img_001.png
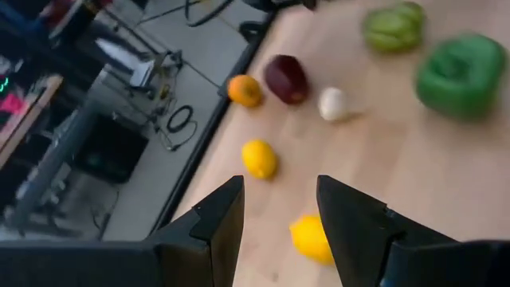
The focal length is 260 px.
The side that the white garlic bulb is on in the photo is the right.
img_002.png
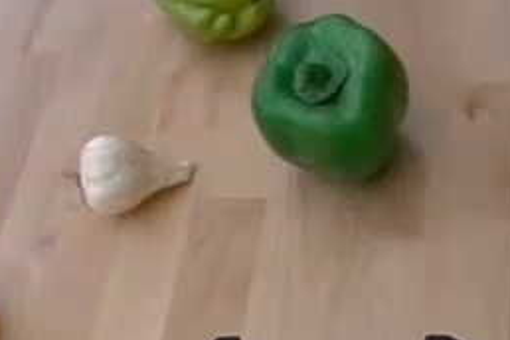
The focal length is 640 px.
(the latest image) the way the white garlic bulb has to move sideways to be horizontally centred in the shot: right.
